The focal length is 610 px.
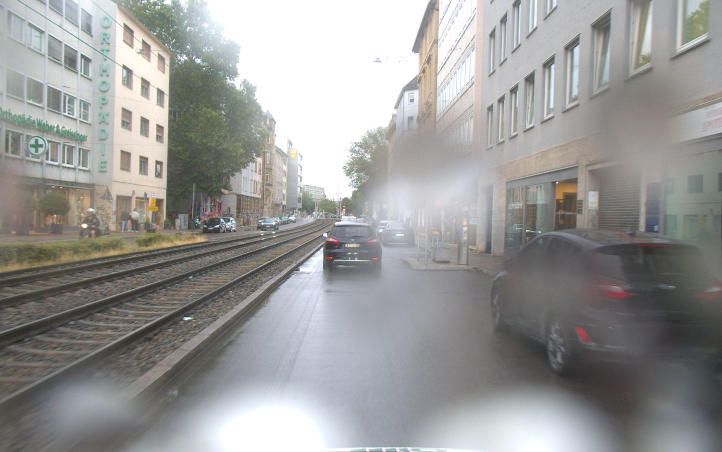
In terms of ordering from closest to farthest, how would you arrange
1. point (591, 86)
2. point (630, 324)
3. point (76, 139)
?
point (630, 324) → point (591, 86) → point (76, 139)

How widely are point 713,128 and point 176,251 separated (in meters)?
19.9

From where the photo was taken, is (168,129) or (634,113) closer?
(634,113)

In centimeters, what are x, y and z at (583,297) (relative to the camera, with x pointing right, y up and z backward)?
(211, -70, -594)

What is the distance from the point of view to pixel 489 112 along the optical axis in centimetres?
2886

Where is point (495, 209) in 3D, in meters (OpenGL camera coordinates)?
(5.68, 0.53, -26.86)

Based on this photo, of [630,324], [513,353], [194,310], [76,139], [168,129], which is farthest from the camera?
[168,129]

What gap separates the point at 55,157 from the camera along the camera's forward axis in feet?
136

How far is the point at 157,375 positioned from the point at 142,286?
8.45m

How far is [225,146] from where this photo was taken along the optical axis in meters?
63.2

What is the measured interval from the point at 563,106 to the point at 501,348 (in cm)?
1267

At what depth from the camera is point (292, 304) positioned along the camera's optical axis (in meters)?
11.2

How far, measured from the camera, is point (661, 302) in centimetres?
571

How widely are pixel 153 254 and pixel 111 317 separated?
48.8 feet

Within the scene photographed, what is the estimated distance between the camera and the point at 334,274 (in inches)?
682

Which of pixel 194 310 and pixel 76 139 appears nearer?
pixel 194 310

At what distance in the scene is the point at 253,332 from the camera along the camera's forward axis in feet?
27.9

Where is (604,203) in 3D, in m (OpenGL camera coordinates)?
(6.30, 0.47, -16.11)

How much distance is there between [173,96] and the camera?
209ft

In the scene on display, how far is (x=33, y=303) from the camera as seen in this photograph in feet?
35.0

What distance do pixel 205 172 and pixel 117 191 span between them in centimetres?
1712

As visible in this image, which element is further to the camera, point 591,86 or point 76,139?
point 76,139

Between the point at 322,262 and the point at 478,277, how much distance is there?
4485 mm
